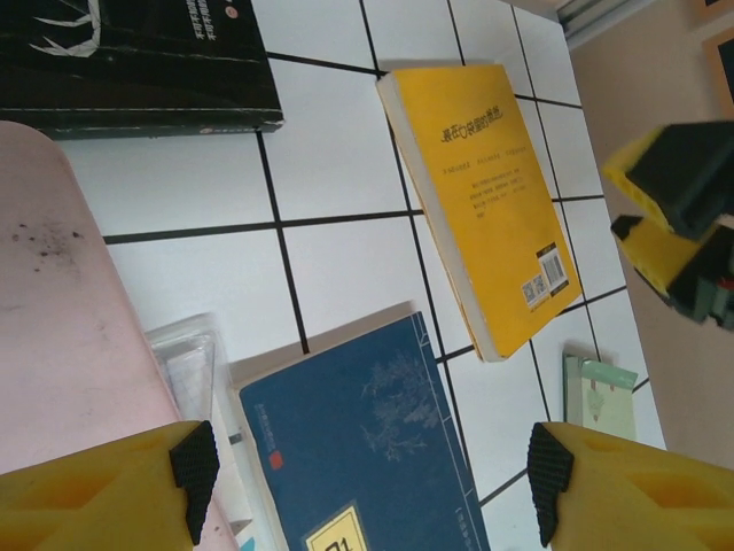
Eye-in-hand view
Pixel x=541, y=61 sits 0.455 m from the camera.
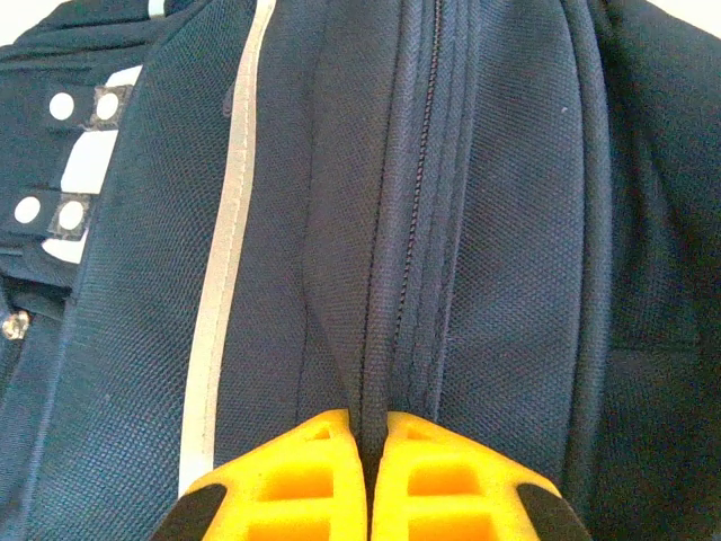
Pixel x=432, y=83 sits 0.093 m from the camera.
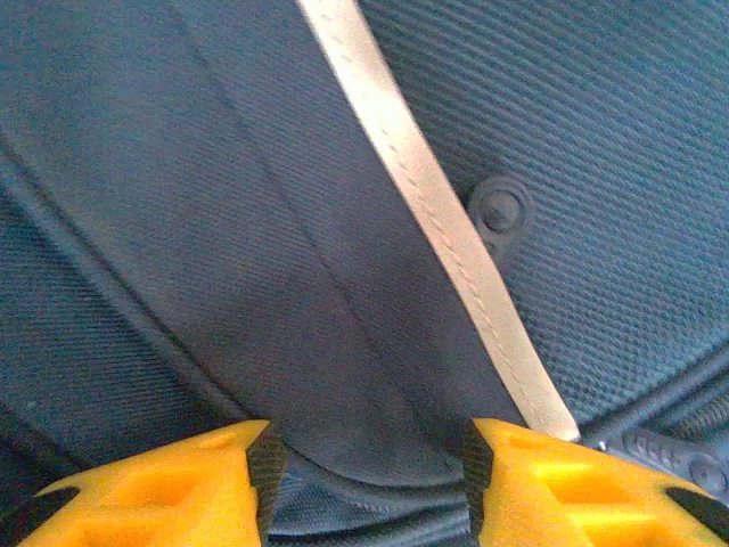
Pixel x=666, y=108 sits 0.092 m from the camera.
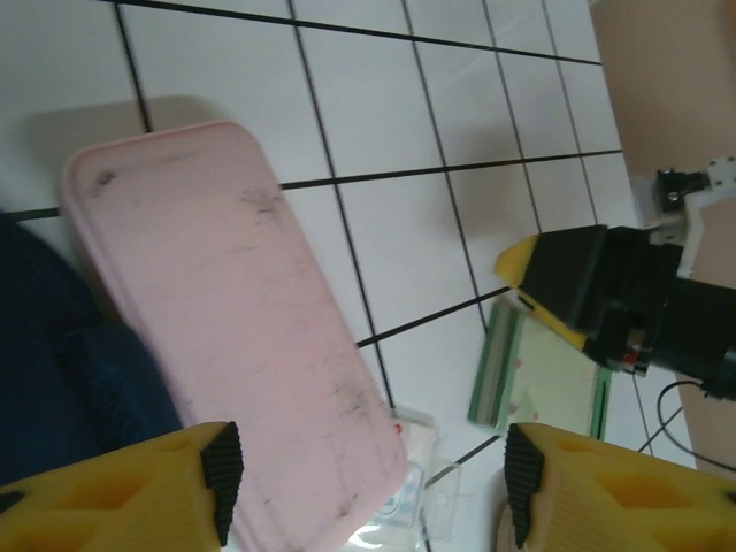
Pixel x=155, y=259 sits 0.184 m from the camera.
